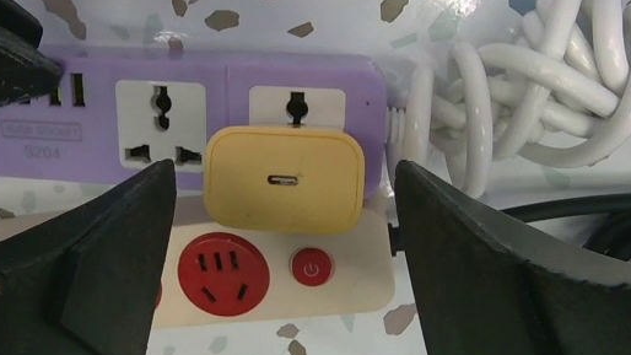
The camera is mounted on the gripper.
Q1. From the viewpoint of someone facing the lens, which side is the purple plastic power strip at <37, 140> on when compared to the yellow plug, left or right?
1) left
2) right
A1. 2) right

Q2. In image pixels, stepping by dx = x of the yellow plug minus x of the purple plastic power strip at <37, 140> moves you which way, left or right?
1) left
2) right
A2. 2) right

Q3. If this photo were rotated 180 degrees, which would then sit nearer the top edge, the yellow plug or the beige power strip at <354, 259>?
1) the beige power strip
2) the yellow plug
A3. 1) the beige power strip

